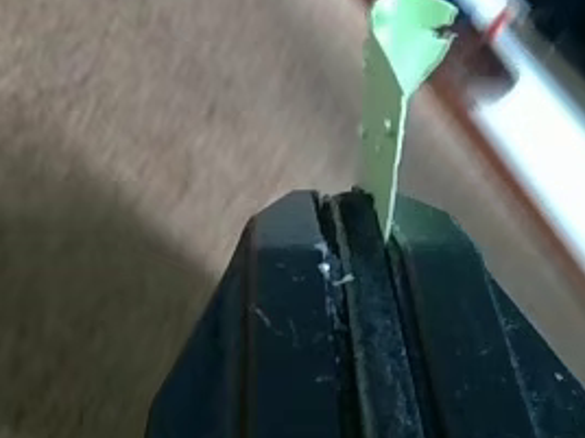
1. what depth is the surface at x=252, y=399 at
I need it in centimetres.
6.3 cm
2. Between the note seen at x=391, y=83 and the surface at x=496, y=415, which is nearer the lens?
the surface at x=496, y=415
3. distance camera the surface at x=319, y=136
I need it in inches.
8.7 in
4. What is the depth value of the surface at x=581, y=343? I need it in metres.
0.278 m
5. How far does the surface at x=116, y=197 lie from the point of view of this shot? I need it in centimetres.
14.8 cm
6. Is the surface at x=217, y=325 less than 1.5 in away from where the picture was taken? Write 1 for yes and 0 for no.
0
